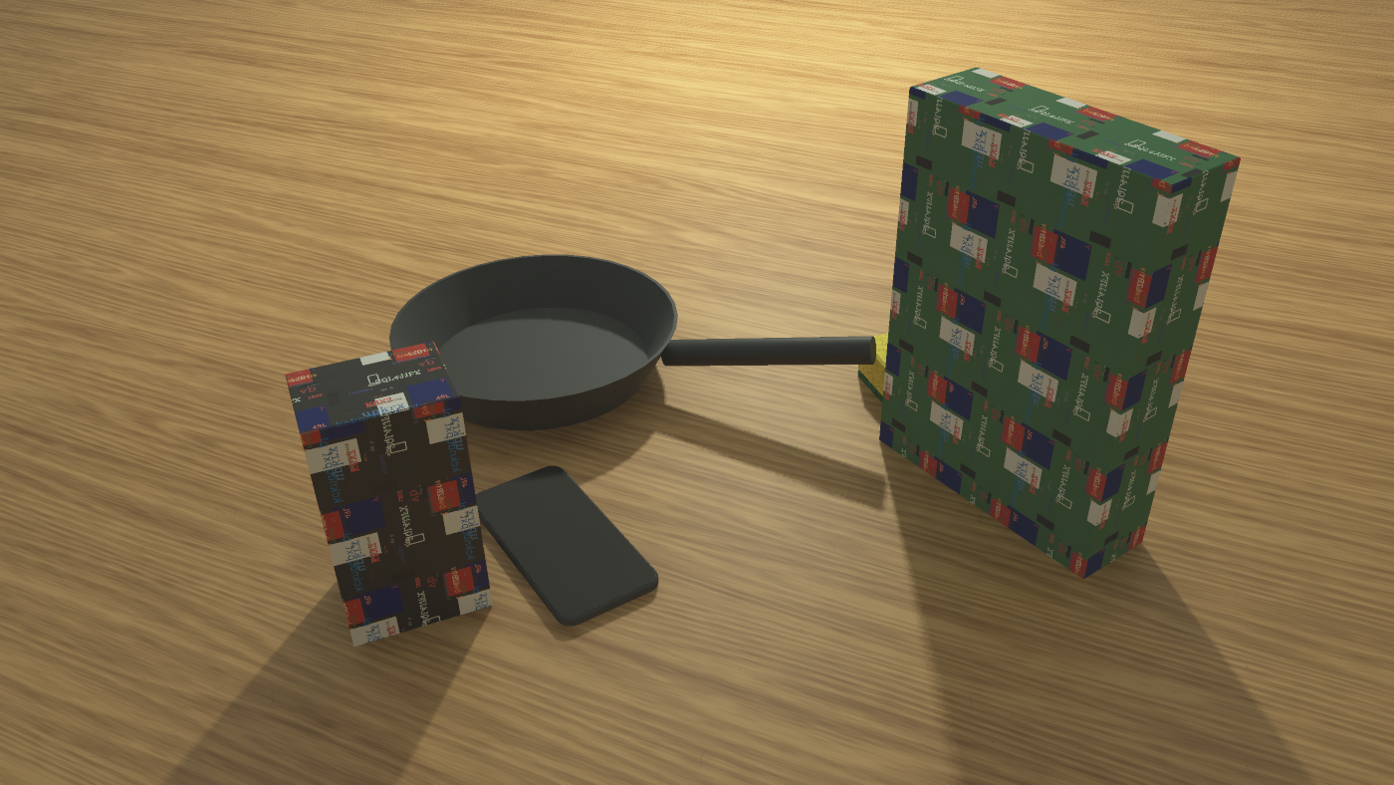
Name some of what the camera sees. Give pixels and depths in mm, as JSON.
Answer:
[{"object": "pan", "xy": [574, 339], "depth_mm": 1036}]

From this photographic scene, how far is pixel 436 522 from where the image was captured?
0.714 m

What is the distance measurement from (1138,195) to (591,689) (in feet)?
1.388

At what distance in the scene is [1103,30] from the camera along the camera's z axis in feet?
5.764

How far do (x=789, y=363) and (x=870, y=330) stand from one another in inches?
6.27

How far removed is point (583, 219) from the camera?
4.091 ft

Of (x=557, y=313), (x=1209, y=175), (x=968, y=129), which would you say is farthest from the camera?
(x=557, y=313)

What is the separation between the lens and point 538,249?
46.89 inches

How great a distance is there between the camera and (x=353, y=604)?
0.721 metres

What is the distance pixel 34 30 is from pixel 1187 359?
6.048 feet

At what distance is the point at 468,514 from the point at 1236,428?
0.596m

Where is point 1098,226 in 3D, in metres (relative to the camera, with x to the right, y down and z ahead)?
(0.229, -0.095, 0.668)

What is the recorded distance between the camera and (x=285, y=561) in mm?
807

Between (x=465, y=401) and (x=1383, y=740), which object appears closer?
(x=1383, y=740)

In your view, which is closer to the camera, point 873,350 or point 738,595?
point 738,595

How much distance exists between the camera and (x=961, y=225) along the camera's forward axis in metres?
0.757

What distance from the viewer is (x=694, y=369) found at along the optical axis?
1.000 metres

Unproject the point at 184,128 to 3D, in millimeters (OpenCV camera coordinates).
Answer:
(-651, -336, 1489)
